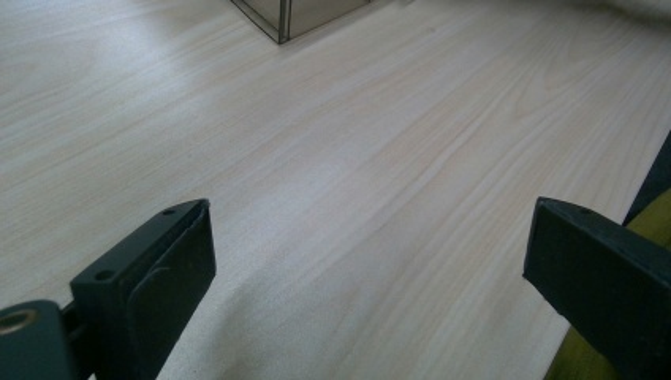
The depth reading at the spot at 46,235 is 13 cm.
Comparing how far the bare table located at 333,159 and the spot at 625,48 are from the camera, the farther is the spot at 625,48.
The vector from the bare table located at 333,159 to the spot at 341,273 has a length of 5 cm.
